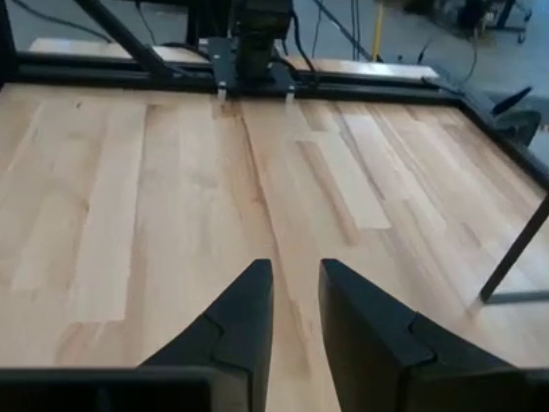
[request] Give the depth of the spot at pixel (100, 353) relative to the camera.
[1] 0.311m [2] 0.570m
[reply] 1
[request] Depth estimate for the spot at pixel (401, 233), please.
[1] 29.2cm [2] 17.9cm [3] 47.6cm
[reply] 3
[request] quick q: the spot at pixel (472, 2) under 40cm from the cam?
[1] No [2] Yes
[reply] 2
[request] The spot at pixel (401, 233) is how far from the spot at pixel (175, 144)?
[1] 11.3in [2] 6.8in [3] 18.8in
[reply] 1
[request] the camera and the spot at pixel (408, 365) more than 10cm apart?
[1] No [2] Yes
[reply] 1
